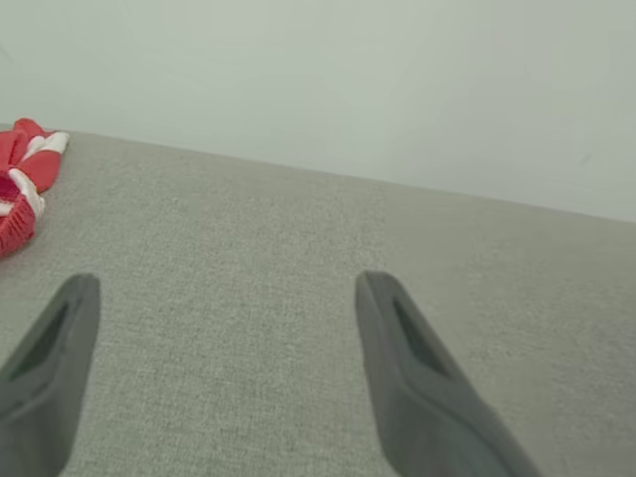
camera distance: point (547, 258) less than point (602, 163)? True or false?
true
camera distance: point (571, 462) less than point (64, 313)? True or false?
false
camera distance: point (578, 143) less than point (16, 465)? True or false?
false
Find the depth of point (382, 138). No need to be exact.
64 centimeters
